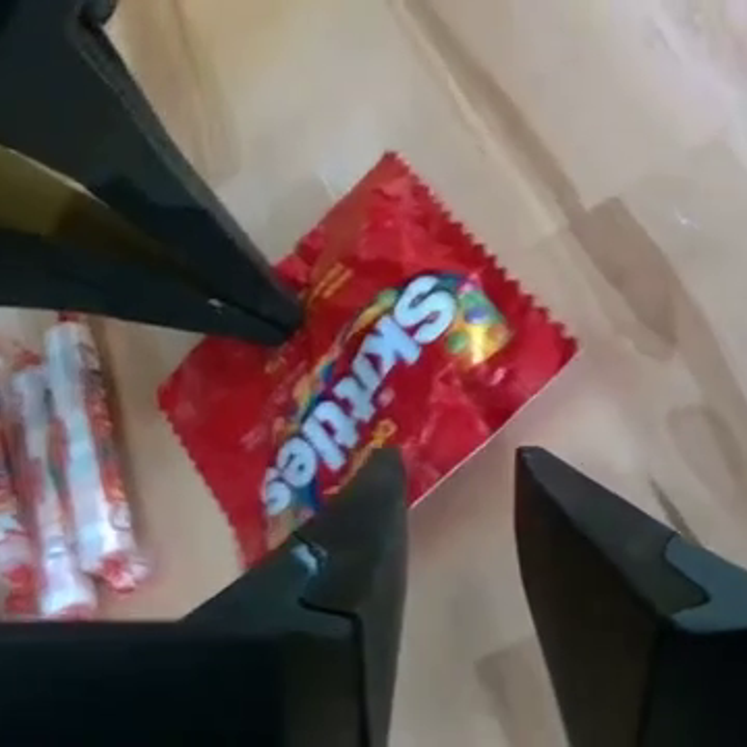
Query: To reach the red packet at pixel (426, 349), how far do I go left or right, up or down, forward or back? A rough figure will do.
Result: 1 cm left, 1 cm up and 3 cm forward to get there.
